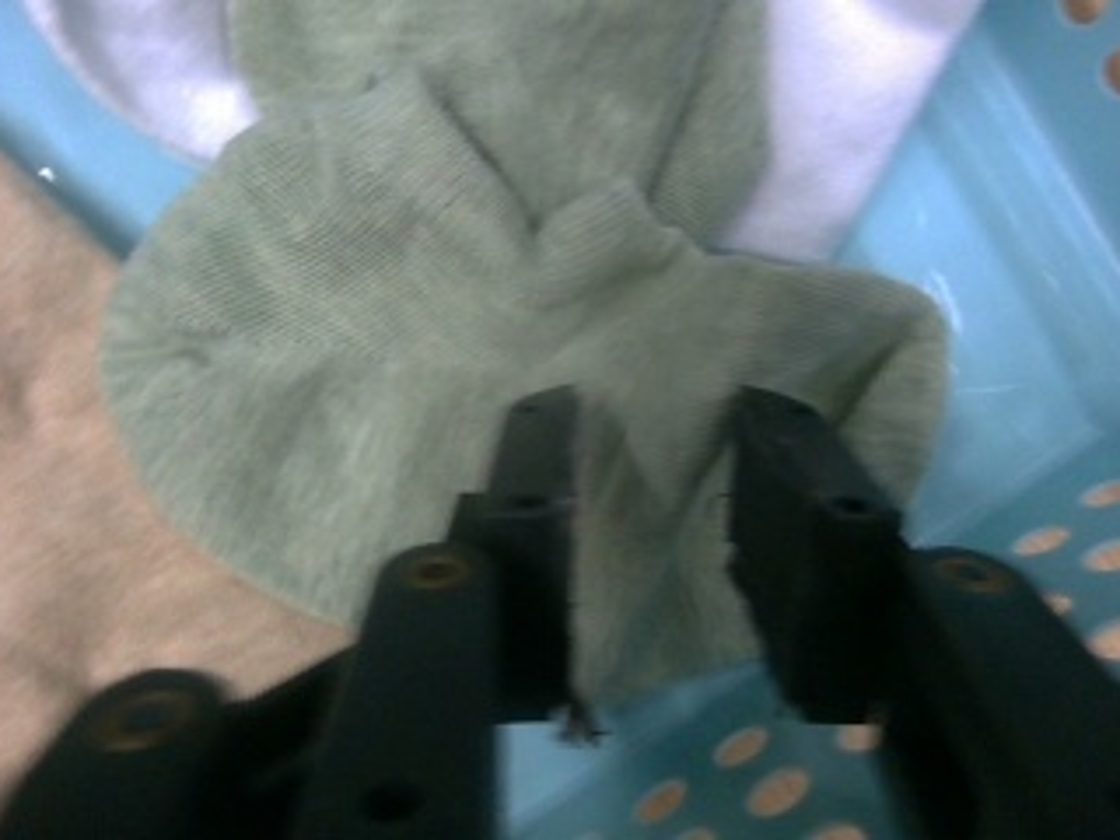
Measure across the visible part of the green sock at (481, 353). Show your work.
True span ≈ 11.5 cm
Edges: (103, 353), (946, 353)
Span in the image = 946 - 103 = 843 px
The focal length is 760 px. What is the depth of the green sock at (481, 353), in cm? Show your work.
Depth = focal length · true span / span in the image = 760 · 11.5 / 843 = 10.4 cm
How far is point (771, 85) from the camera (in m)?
0.13
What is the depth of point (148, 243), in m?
0.11
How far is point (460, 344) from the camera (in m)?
0.11
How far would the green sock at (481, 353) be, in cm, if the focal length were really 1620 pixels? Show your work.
Depth = focal length · true span / span in the image = 1620 · 11.5 / 843 = 22.1 cm
